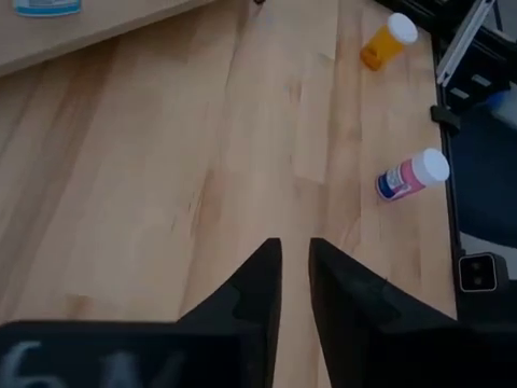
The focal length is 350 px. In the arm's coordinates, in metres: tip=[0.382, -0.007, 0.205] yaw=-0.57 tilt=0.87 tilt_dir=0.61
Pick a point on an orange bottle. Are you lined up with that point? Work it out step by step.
Orange bottle: pixel (396, 36)
Where the gripper would land if lowered vertically: (176, 319)
Error right in the picture ≈ 0.228 m
Error up in the picture ≈ 0.348 m
Picture right, in the arm's axes = (cos(yaw), sin(yaw)) = (cos(-0.57), sin(-0.57)) = (0.842, -0.540)
Picture up, in the arm's axes = (-sin(yaw), cos(yaw)) = (0.540, 0.842)
Move = error right * picture right + error up * picture up = 0.228 * (0.842, -0.540) + 0.348 * (0.540, 0.842) = (0.380, 0.170) m
New position = tip + move = (0.382, -0.007) + (0.380, 0.170) = (0.762, 0.163) m
Distance to move = sqrt(0.380^2 + 0.170^2) = 0.416 m
Lined up (within 0.02 m)? 0.416 >= 0.02, so no
